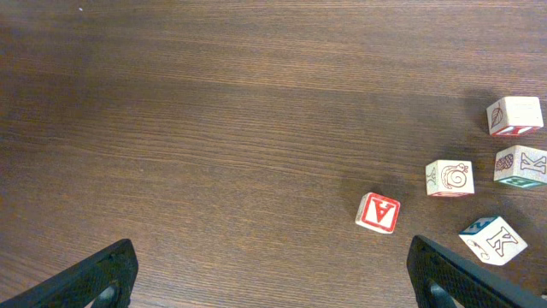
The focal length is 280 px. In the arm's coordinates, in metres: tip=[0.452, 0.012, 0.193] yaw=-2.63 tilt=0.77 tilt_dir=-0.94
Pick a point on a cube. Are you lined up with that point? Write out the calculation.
Cube: at (491, 238)
Going straight down, the gripper lands at: (295, 246)
Error right in the image ≈ 0.173 m
Error up in the image ≈ 0.007 m
Image right, in the arm's axes = (cos(yaw), sin(yaw)) = (cos(-2.63), sin(-2.63)) = (-0.872, -0.490)
Image up, in the arm's axes = (-sin(yaw), cos(yaw)) = (0.490, -0.872)
Move = error right · image right + error up · image up = 0.173 · (-0.872, -0.490) + 0.007 · (0.490, -0.872) = (-0.147, -0.091) m
Target = tip + move = (0.452, 0.012) + (-0.147, -0.091) = (0.305, -0.079) m
Length of the move = √((-0.147)² + (-0.091)²) = 0.173 m
Lined up (within 0.02 m)? 0.173 ≥ 0.02, so no
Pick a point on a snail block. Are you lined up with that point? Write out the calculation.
Snail block: at (449, 174)
Going straight down, the gripper lands at: (295, 246)
Error right in the image ≈ 0.148 m
Error up in the image ≈ 0.065 m
Image right, in the arm's axes = (cos(yaw), sin(yaw)) = (cos(-2.63), sin(-2.63)) = (-0.872, -0.490)
Image up, in the arm's axes = (-sin(yaw), cos(yaw)) = (0.490, -0.872)
Move = error right · image right + error up · image up = 0.148 · (-0.872, -0.490) + 0.065 · (0.490, -0.872) = (-0.097, -0.129) m
Target = tip + move = (0.452, 0.012) + (-0.097, -0.129) = (0.355, -0.117) m
Length of the move = √((-0.097)² + (-0.129)²) = 0.161 m
Lined up (within 0.02 m)? 0.161 ≥ 0.02, so no
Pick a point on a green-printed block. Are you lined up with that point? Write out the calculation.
Green-printed block: at (515, 180)
Going straight down, the gripper lands at: (295, 246)
Error right in the image ≈ 0.214 m
Error up in the image ≈ 0.061 m
Image right, in the arm's axes = (cos(yaw), sin(yaw)) = (cos(-2.63), sin(-2.63)) = (-0.872, -0.490)
Image up, in the arm's axes = (-sin(yaw), cos(yaw)) = (0.490, -0.872)
Move = error right · image right + error up · image up = 0.214 · (-0.872, -0.490) + 0.061 · (0.490, -0.872) = (-0.157, -0.158) m
Target = tip + move = (0.452, 0.012) + (-0.157, -0.158) = (0.295, -0.146) m
Length of the move = √((-0.157)² + (-0.158)²) = 0.223 m
Lined up (within 0.02 m)? 0.223 ≥ 0.02, so no
